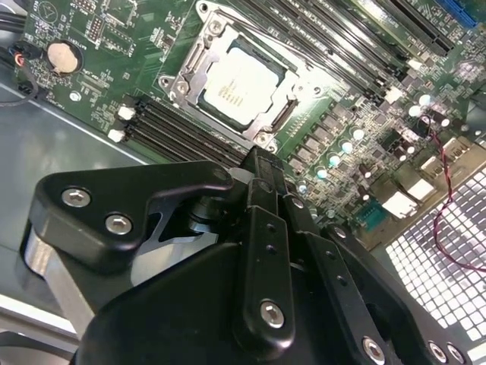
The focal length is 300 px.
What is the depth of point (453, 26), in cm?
19.5
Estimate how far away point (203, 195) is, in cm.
10.6
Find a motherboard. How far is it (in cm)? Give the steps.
Pixel: (342, 87)
Edges: (87, 124), (467, 124)
Apparent size = 467 - 87 = 380 px
True size: about 28.9 cm
Depth = focal length * true size / apparent size = 300 * 28.9 / 380 = 22.8 cm
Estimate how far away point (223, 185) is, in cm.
11.0
